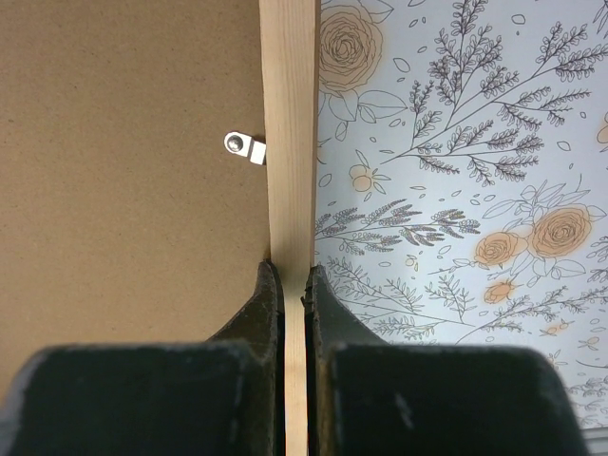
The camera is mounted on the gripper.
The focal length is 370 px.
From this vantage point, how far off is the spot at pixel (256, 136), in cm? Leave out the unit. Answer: 17.1
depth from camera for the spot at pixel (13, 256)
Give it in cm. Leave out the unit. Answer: 19.8
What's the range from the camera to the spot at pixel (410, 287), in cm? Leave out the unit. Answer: 25.7
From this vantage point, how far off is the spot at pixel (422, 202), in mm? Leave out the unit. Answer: 222
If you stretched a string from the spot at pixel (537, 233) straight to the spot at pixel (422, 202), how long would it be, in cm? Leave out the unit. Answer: 8.3
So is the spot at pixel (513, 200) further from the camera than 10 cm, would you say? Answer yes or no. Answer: yes
